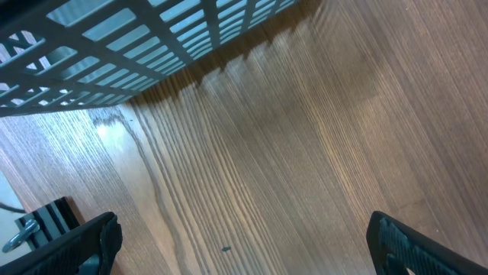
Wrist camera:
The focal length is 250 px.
Could you tell me the side and height adjustment to line the gripper up with the light grey slatted basket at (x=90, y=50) in cm? Roughly is fine. Just the number. Count right and down as positive.
-9, -6
What is the forward (approach-axis) distance from the jaw tips to the light grey slatted basket in cm? Roughly is fine. Just the number.
7
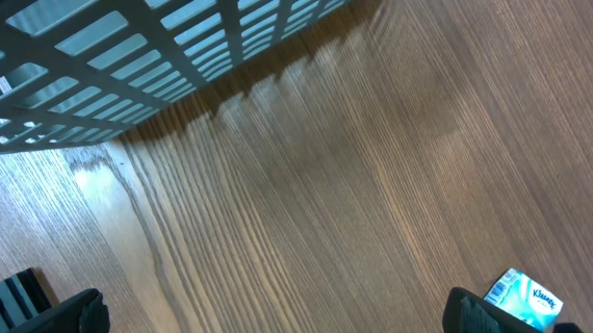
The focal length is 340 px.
Could you tell me the side and height adjustment to line the gripper up with the light grey slatted basket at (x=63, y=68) in cm? Roughly is fine. Just the number. Use signs: + is right and down.
-9, -6
What is the forward (approach-axis) distance from the jaw tips to the light grey slatted basket in cm? Roughly is fine. Just the number.
7
